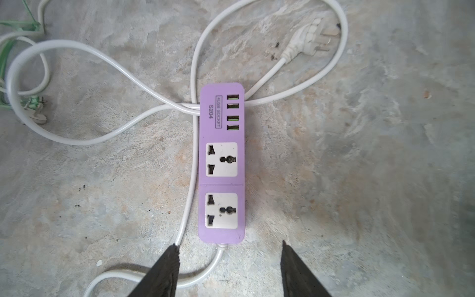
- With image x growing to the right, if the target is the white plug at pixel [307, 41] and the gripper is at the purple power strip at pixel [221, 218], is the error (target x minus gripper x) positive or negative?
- positive
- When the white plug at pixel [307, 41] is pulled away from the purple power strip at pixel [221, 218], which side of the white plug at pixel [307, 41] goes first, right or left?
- right
